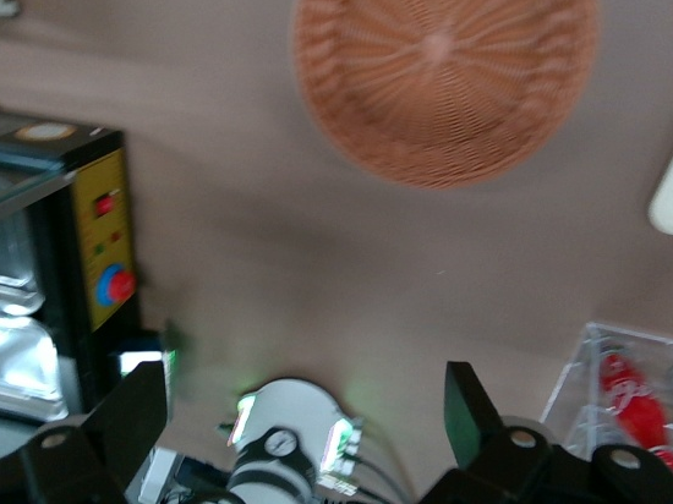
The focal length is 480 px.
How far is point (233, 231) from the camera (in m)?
0.66
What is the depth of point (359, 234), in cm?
62.9
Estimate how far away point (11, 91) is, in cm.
62.8
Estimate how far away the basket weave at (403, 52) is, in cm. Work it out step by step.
True span ≈ 29.5 cm
Edge pixels: (295, 52), (594, 52)
Span in the image = 594 - 295 = 299 px
Distance = focal length × true span / span in the image = 480 × 29.5 / 299 = 47.4 cm
